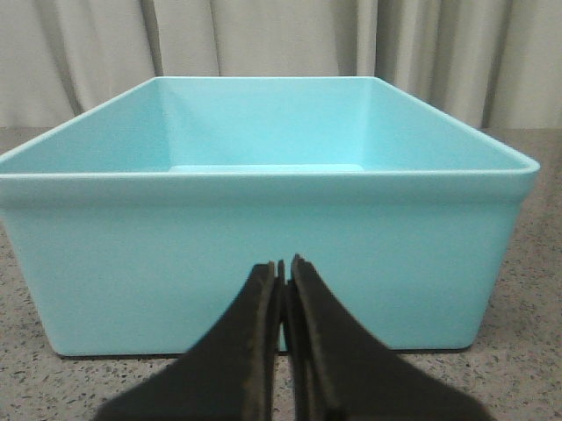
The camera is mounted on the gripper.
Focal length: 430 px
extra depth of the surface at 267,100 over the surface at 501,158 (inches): 11
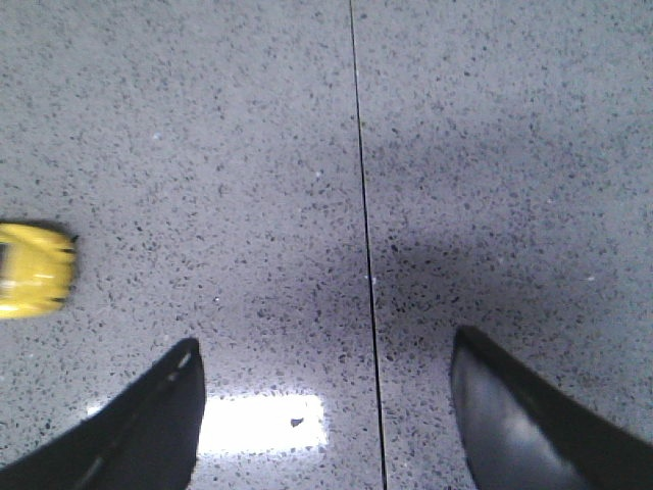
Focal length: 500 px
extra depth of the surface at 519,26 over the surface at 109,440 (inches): 8
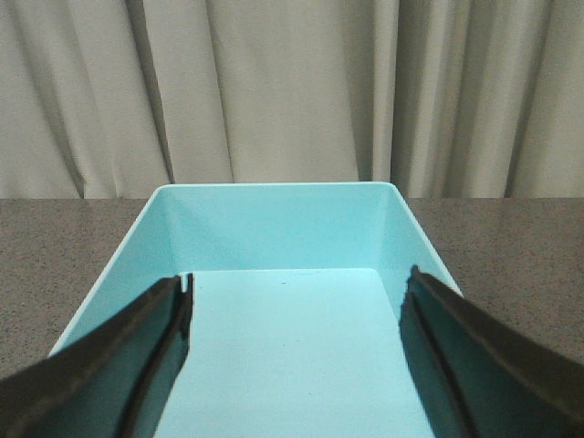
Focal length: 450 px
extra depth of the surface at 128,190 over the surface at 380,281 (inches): 8
